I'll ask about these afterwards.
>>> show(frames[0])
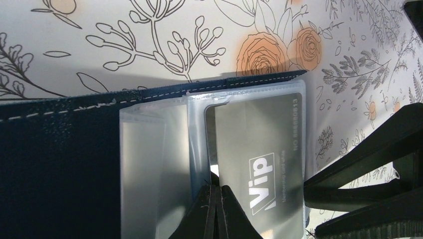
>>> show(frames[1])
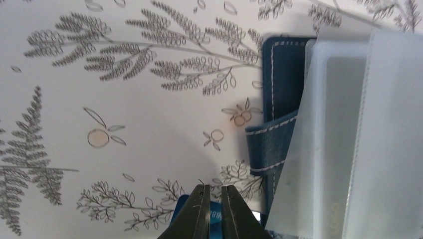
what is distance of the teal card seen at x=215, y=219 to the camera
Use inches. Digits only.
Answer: 4.0
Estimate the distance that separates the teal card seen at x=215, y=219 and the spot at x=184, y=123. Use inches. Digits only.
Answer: 1.9
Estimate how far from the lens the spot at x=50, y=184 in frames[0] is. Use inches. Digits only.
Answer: 2.6
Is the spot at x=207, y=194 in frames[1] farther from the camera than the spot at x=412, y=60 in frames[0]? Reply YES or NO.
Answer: NO
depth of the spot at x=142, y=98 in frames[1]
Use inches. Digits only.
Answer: 3.7
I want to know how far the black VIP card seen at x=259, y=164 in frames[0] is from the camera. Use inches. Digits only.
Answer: 4.1
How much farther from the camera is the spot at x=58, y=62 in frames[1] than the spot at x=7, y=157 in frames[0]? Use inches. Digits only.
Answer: 1.1
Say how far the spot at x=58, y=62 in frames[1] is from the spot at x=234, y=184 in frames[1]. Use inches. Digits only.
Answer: 3.7
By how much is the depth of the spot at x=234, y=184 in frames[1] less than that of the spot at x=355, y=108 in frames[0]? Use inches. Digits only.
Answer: 2.7
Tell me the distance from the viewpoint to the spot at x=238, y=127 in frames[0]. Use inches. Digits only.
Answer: 3.8
